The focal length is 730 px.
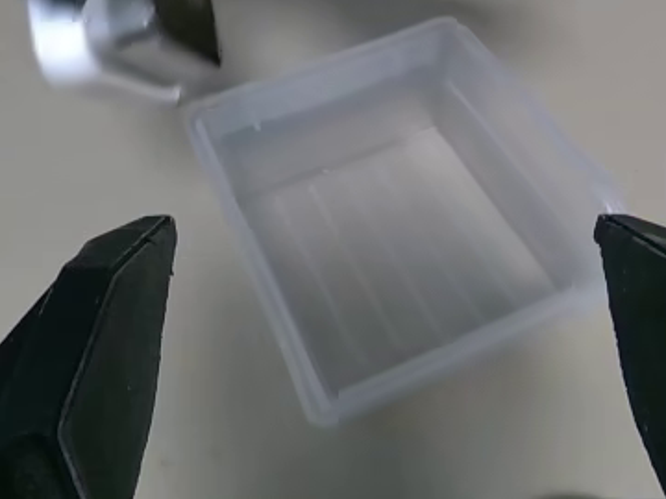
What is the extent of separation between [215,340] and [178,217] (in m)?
0.05

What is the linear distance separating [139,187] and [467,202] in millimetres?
121

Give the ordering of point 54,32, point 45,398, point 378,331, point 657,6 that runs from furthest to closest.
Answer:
1. point 657,6
2. point 378,331
3. point 54,32
4. point 45,398

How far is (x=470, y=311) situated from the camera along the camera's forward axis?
8.96 inches

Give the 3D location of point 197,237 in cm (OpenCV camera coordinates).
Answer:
(-4.8, -0.4, 25.5)

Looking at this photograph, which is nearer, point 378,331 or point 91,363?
point 91,363

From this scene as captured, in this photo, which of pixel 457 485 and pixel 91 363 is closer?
pixel 91 363

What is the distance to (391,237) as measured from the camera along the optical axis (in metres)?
0.24

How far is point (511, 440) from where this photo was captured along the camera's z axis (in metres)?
0.20

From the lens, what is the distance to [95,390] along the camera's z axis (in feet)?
0.28

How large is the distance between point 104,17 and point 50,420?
109mm

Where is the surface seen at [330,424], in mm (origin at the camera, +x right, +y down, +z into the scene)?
(-1, 50, 210)

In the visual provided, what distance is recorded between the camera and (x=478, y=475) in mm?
200

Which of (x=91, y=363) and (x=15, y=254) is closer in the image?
(x=91, y=363)

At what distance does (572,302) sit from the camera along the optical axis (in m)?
0.22

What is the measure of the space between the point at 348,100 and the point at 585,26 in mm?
119

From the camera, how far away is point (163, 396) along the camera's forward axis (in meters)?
0.22

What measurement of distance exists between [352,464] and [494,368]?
2.00 inches

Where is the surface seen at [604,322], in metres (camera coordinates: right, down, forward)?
(0.083, 0.022, 0.225)

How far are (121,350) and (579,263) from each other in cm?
17.2

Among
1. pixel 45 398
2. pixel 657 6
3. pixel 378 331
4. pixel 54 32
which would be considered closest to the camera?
pixel 45 398

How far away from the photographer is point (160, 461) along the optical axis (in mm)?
208

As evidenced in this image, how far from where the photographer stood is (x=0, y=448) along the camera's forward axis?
7.4 centimetres
